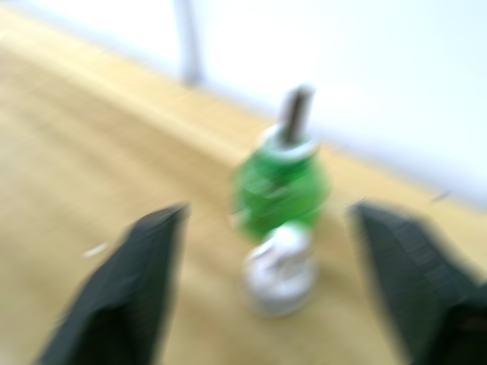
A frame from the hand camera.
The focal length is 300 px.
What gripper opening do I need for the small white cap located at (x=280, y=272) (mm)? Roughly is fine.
26

